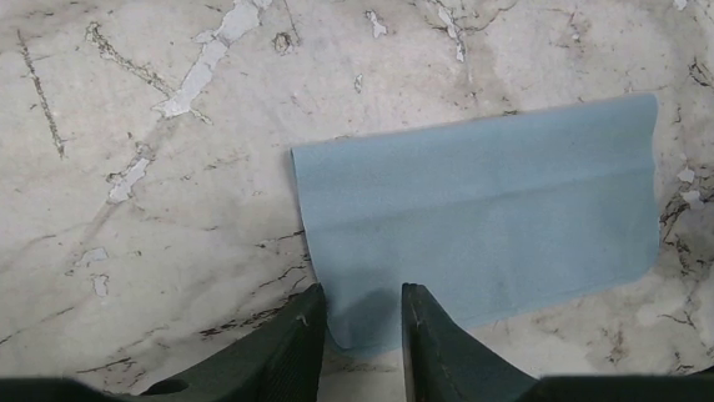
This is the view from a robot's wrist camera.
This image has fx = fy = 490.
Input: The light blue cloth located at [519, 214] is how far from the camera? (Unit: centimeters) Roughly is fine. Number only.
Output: 17
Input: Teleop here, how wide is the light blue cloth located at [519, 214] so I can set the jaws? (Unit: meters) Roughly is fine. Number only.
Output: 0.07
